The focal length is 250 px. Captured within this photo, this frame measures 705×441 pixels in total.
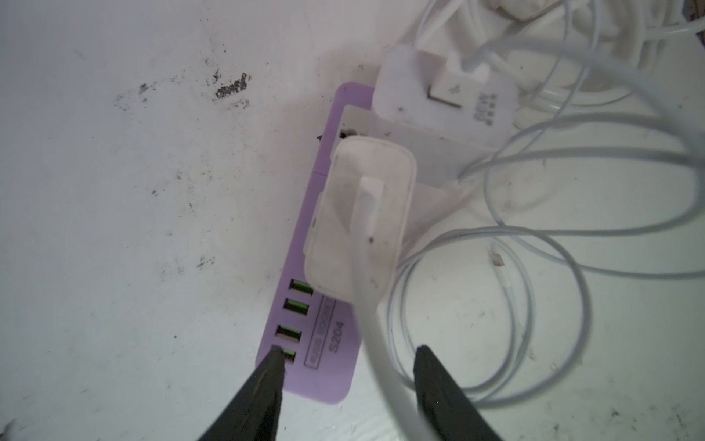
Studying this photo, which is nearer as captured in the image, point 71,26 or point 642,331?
point 642,331

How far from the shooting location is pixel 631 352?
6.00 inches

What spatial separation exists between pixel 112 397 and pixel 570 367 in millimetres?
276

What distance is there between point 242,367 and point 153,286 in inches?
2.92

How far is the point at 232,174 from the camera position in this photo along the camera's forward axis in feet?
0.548

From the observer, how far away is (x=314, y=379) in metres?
0.124

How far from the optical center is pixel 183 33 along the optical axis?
0.182 metres

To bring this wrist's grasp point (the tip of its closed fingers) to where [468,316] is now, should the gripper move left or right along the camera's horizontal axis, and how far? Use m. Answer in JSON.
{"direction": "right", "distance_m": 0.074}

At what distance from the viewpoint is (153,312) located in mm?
154

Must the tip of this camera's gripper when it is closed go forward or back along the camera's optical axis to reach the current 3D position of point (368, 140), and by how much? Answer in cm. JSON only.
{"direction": "back", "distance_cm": 1.7}

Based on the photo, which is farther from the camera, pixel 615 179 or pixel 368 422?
pixel 615 179

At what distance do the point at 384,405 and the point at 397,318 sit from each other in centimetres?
4.8

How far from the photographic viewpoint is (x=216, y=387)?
148 millimetres

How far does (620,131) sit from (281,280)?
245 millimetres

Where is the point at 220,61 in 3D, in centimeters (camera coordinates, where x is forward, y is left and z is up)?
(17.9, 9.5, 10.5)

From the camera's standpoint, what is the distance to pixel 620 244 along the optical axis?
0.528 feet

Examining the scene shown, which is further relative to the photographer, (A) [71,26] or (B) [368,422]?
(A) [71,26]

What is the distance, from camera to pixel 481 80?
7.6 centimetres

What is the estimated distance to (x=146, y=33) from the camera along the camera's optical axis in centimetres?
18.1

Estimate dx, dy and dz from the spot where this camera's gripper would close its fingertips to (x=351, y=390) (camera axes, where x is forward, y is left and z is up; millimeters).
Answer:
(55, -1, -48)

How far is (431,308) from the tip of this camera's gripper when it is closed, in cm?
7.9

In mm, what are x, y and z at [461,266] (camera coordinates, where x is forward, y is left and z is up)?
(158, -70, -30)

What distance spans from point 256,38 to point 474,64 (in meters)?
0.172

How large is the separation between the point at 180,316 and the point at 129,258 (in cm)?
5.0

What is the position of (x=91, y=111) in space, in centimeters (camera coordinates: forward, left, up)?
(17.2, 18.2, 6.9)
